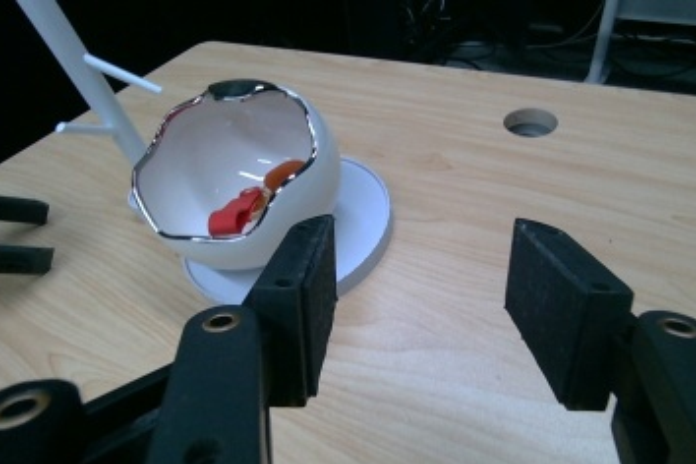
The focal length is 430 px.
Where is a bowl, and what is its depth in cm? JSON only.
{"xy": [236, 172], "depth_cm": 33.6}
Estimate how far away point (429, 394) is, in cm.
24.5
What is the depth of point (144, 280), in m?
0.338
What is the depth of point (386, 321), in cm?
28.1
